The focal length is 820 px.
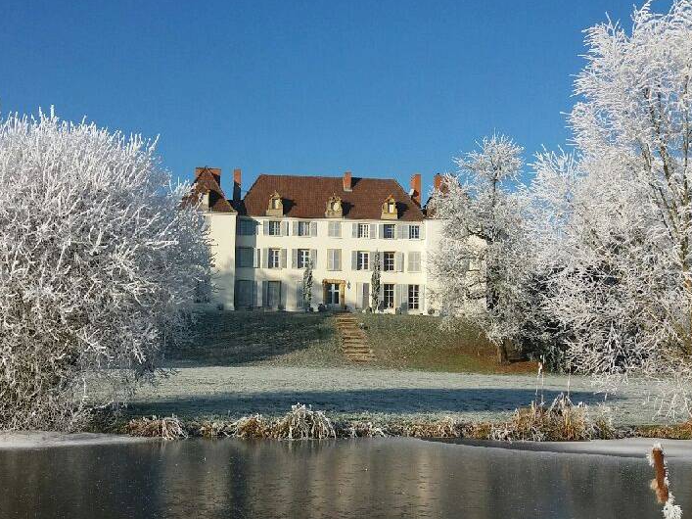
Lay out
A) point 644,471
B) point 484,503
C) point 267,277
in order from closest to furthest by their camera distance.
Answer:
point 484,503 → point 644,471 → point 267,277

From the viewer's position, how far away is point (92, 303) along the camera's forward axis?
596 inches

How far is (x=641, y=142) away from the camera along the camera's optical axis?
17758 millimetres

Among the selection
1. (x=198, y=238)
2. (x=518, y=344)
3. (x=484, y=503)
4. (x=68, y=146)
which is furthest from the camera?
(x=518, y=344)

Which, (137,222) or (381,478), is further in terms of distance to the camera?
(137,222)

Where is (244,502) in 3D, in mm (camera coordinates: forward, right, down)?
(10258, -1283, 3066)

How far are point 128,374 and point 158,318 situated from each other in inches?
98.8

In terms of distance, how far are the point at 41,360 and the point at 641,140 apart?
12.9 meters

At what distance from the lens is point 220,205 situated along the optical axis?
60226 millimetres

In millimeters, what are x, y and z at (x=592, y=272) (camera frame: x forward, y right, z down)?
(19589, 5776, 315)

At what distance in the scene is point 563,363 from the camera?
143 ft

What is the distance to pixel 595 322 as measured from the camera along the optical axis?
18.1m

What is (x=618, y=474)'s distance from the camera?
13435 mm

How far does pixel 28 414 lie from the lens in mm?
15837

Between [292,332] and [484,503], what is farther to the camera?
[292,332]

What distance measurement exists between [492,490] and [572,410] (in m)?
6.92

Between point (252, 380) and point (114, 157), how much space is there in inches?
618

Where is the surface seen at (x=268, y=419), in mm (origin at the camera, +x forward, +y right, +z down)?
(17485, -1656, 3427)

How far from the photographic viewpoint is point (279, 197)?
62.2m

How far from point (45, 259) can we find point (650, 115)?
12.6 m

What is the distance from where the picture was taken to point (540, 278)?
40.3 meters

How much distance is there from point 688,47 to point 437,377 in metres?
22.8

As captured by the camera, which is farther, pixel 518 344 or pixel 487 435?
pixel 518 344
